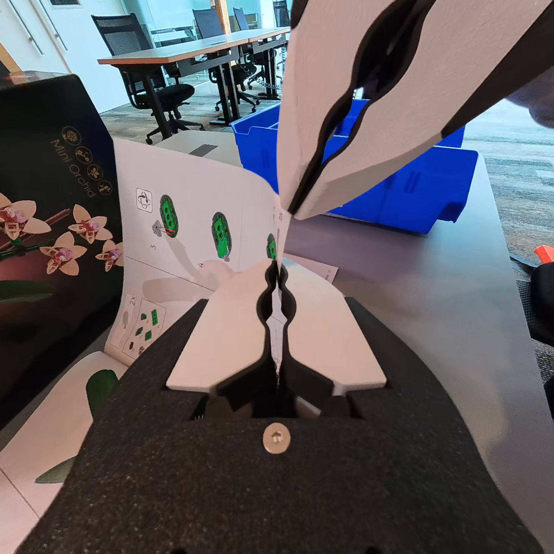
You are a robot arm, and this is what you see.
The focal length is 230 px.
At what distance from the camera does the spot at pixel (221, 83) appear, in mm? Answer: About 2609 mm.
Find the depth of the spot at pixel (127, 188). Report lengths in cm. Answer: About 18.3 cm.
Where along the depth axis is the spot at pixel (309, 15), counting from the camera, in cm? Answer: About 7.1 cm.
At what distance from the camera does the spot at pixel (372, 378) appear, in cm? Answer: About 6.5 cm.
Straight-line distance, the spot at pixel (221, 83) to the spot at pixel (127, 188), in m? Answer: About 3.246 m.
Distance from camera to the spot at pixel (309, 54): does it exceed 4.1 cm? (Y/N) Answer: Y.
